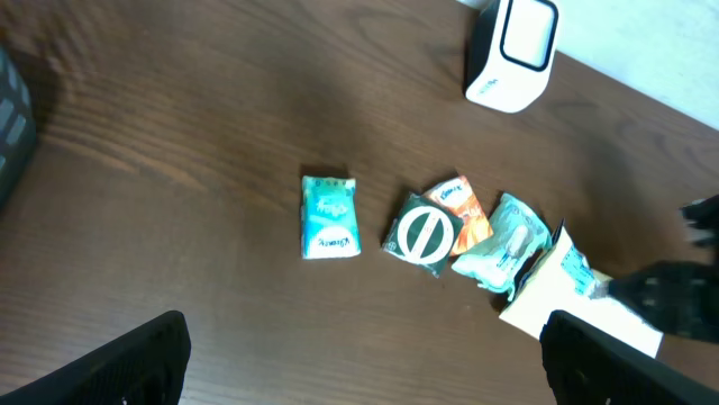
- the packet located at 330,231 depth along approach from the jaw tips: 21 centimetres
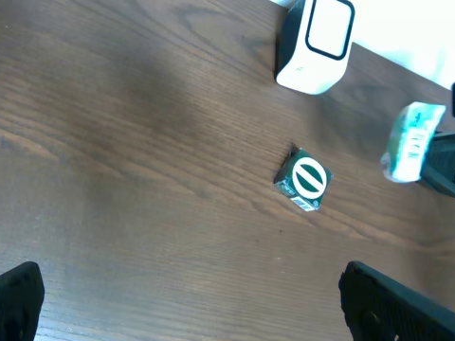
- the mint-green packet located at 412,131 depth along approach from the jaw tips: 20 centimetres
